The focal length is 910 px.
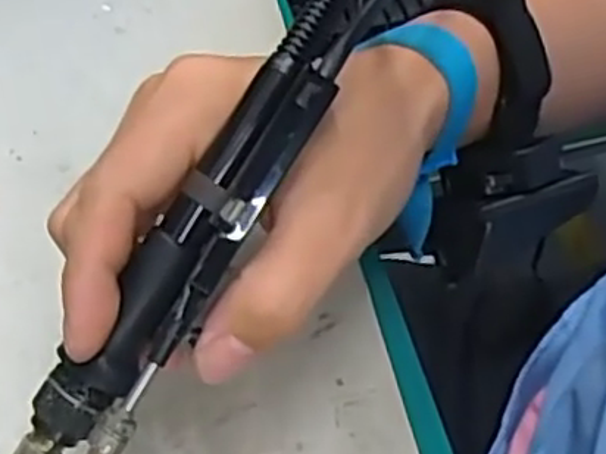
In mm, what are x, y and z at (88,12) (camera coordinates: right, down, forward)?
(-95, -95, 397)

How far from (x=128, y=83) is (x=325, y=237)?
0.161 meters

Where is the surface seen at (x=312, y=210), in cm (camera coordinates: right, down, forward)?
(0.2, -0.4, 25.7)

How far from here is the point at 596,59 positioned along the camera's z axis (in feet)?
1.311

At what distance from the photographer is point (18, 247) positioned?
0.335 metres

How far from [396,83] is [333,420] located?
11.4cm

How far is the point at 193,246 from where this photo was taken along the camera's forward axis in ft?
0.818

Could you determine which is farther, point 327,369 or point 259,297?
point 327,369

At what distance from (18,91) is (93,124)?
1.41 inches

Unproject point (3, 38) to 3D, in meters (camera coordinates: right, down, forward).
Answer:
(-0.130, -0.082, 0.387)

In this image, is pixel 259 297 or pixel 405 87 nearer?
pixel 259 297

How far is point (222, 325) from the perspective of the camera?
251 mm

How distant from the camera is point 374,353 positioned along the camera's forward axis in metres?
0.324

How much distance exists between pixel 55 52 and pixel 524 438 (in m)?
0.309

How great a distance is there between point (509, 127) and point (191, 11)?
149 millimetres

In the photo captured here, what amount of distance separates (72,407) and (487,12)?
202mm

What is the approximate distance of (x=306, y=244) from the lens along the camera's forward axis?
9.96 inches

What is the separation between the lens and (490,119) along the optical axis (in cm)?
34.3

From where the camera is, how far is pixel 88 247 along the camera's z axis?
23.9cm

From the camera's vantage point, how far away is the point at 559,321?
1.755 ft
